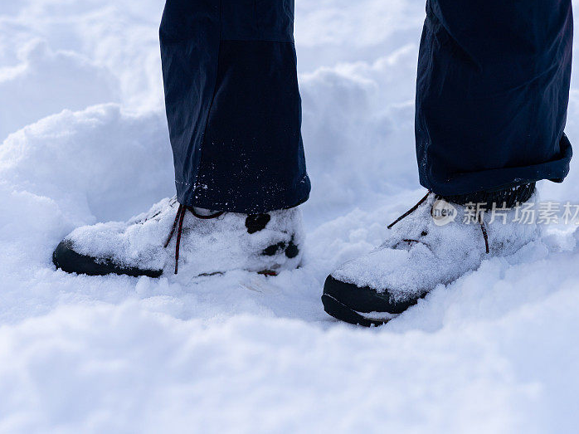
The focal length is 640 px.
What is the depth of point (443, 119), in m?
0.679
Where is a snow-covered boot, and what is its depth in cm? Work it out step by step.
Pixel: (184, 243)
Edges: (55, 251), (301, 238)
Apparent size = √((301 − 55)² + (251 − 238)²) = 246 px
Physical size ≈ 29.0 cm
Distance = focal length × physical size ÷ apparent size = 640 × 29.0 ÷ 246 = 75.4 cm
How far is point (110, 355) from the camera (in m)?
0.557
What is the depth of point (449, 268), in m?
0.690
